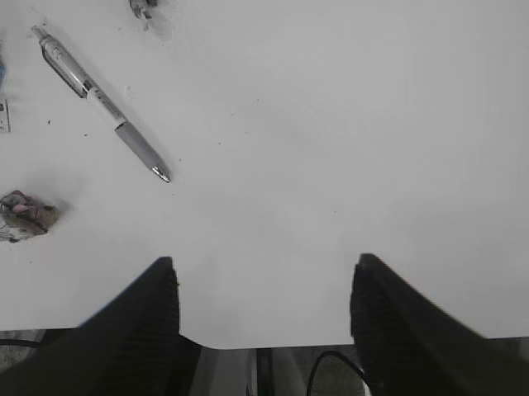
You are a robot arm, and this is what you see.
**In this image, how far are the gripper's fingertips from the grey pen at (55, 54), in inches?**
Something like 10.4 inches.

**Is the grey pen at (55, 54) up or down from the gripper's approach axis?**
The gripper should go up.

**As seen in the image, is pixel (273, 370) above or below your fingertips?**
Pixel (273, 370) appears below the fingertips in the image.

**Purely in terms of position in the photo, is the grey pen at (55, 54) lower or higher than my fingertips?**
In the photo, the grey pen at (55, 54) appears higher than the fingertips.

